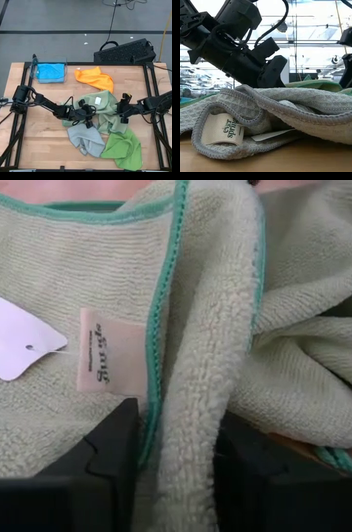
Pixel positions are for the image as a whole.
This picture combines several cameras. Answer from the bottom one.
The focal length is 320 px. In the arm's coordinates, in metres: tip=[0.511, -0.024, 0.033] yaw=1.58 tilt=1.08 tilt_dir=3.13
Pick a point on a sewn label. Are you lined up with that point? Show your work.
Sewn label: at (110, 363)
Going straight down, the gripper lands at: (167, 414)
Error right in the picture: about -0.021 m
Error up in the picture: about 0.022 m
Picture right, in the arm's axes = (cos(yaw), sin(yaw)) = (cos(1.58), sin(1.58)) = (-0.009, 1.000)
Picture up, in the arm's axes = (-sin(yaw), cos(yaw)) = (-1.000, -0.009)
Move = error right * picture right + error up * picture up = -0.021 * (-0.009, 1.000) + 0.022 * (-1.000, -0.009) = (-0.022, -0.021) m
New position = tip + move = (0.511, -0.024) + (-0.022, -0.021) = (0.489, -0.045) m
Length of the move = sqrt((-0.022)^2 + (-0.021)^2) = 0.030 m
Lined up (within 0.02 m)? 0.030 >= 0.02, so no
